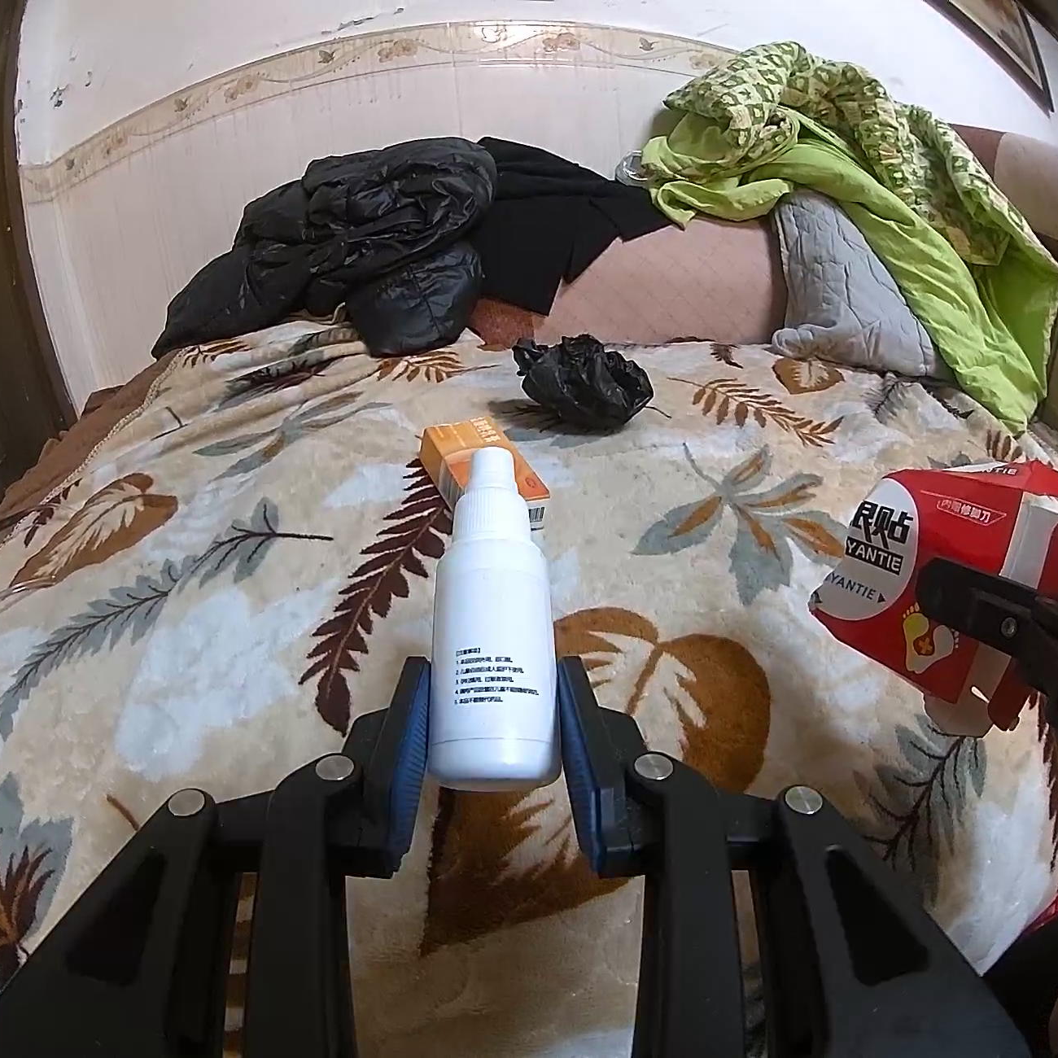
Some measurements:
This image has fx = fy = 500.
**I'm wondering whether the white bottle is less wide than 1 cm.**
No.

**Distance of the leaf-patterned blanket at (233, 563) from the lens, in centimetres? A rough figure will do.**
24 cm.

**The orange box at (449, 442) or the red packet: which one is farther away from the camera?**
The orange box.

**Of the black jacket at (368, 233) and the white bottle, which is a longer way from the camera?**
The black jacket.

